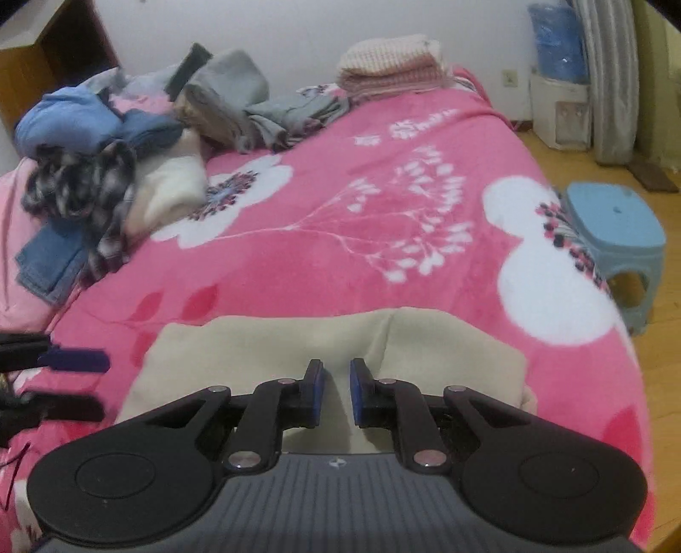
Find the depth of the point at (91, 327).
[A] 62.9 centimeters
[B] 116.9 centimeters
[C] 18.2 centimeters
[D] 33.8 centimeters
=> D
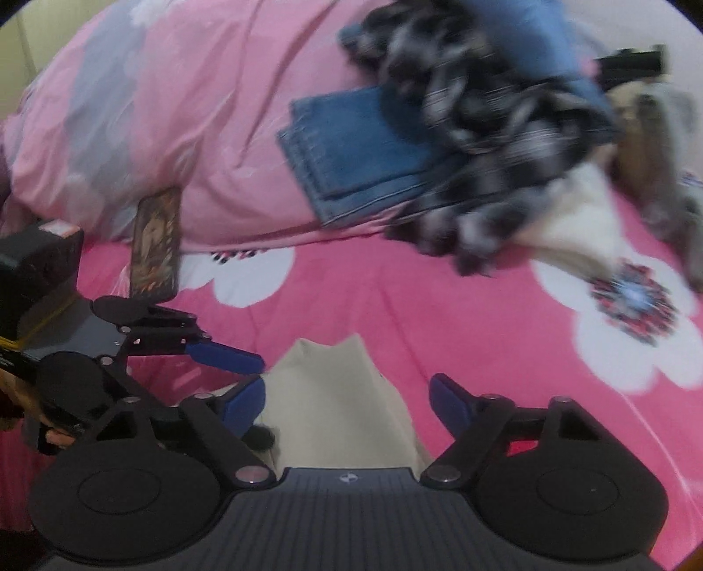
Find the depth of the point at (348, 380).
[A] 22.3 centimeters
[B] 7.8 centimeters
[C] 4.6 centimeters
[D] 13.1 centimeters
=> A
